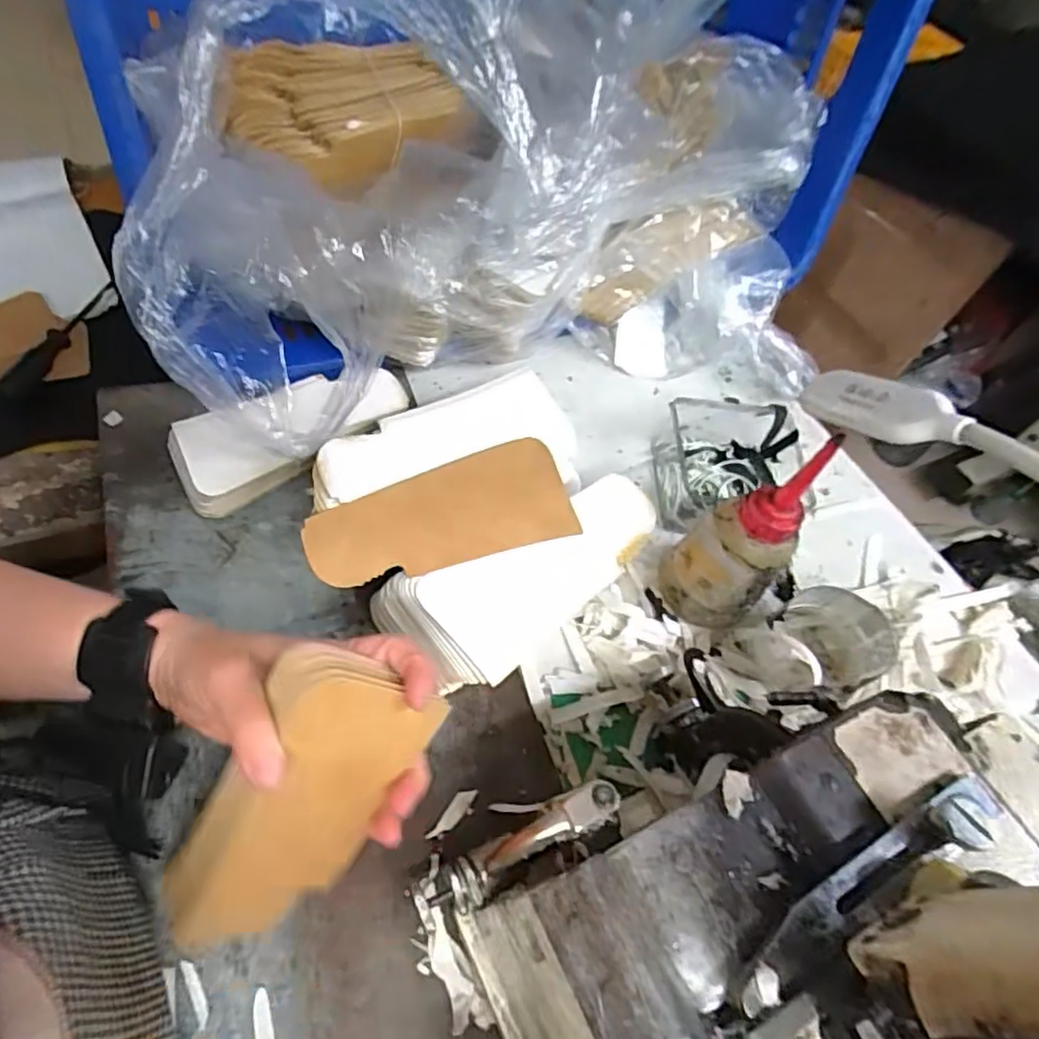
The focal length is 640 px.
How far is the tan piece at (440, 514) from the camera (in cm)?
41.7
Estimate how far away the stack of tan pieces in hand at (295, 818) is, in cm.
30.8
